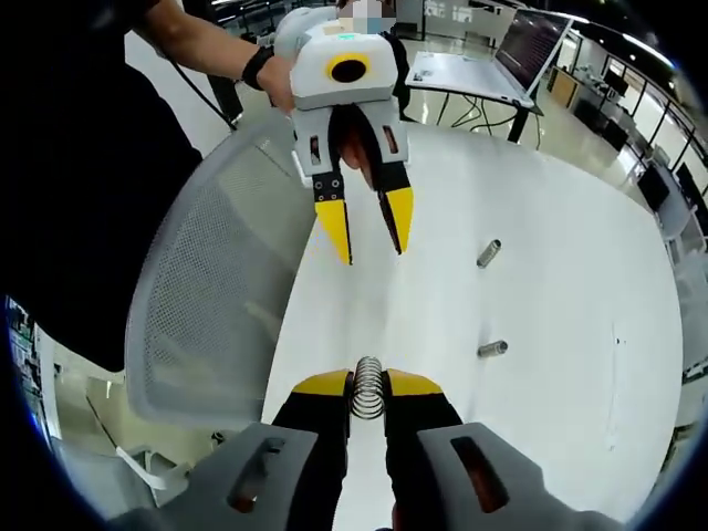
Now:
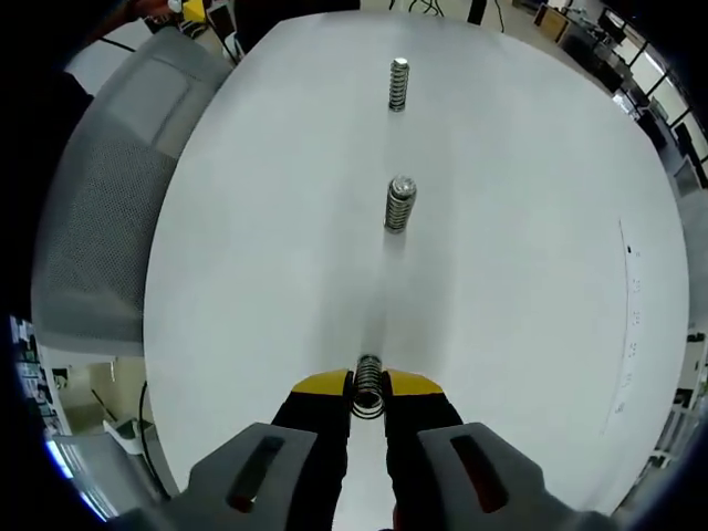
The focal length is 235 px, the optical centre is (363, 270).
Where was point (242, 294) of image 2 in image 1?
hidden
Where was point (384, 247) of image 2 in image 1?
[476, 367]
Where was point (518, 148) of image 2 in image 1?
[550, 290]
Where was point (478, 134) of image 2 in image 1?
[527, 284]
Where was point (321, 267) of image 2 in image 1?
[441, 379]
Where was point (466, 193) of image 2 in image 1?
[518, 330]
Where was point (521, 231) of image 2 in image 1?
[545, 350]
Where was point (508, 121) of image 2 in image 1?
[546, 266]
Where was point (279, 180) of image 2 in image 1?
[411, 319]
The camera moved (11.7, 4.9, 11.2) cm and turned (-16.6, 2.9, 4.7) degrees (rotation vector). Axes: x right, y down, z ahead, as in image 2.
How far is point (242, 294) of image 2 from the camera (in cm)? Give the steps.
In image 1: hidden, so can't triangulate
Depth by eye: about 16.5 cm
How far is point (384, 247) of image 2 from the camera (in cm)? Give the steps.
In image 1: (476, 367)
Lens distortion: too large to triangulate
Depth by eye: about 16.6 cm
